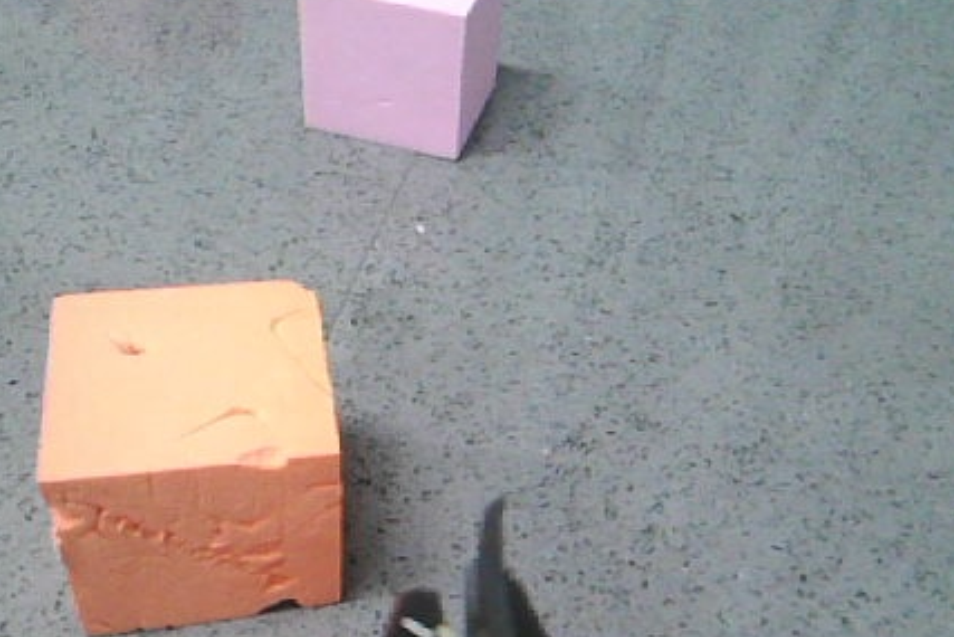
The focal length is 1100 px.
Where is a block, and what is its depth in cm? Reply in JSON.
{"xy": [188, 461], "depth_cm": 23.5}
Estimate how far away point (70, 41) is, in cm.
46.9
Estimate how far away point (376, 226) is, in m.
0.393
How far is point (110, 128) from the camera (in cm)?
42.6
